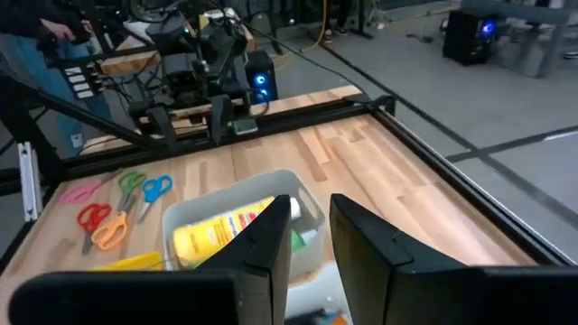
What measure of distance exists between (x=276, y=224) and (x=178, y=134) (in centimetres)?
66.4

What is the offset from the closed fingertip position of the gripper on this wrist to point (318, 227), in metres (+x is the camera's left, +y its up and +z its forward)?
(-0.027, -0.060, 0.249)

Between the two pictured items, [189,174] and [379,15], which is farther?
[379,15]

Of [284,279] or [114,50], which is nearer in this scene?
[284,279]

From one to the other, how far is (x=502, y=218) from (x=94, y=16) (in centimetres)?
180.6

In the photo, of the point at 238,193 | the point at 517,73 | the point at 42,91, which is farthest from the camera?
the point at 517,73

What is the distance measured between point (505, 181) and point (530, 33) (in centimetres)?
211.1

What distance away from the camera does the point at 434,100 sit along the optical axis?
2479mm

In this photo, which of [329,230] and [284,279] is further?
[329,230]

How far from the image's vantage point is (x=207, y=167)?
609 millimetres

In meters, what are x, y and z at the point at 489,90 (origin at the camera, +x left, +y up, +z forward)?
(-1.733, 0.623, 2.506)

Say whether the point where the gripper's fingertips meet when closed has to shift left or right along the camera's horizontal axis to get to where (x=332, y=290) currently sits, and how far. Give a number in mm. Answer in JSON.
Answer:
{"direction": "right", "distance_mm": 37}

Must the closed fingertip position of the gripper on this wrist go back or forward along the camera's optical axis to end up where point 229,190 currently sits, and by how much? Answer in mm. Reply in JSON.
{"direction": "forward", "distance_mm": 317}

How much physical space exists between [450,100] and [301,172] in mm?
2375

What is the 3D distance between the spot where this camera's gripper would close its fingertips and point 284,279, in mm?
31

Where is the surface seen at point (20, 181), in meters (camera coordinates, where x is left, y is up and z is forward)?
(0.560, -0.039, 0.610)

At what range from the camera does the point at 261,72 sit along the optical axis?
214.3cm

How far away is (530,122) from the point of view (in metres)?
2.07

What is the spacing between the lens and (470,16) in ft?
9.11

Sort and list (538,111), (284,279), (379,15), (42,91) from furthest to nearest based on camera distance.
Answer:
(379,15) > (538,111) > (42,91) > (284,279)

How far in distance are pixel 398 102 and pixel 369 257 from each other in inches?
105.95

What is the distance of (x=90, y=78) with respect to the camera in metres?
1.52

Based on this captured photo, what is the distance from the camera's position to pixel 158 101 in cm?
46.4

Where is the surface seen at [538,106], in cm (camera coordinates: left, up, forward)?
(-192.0, 42.9, 222.4)

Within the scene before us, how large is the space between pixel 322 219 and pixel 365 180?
0.647ft

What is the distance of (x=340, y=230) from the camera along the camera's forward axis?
98 millimetres

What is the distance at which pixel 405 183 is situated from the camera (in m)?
0.51
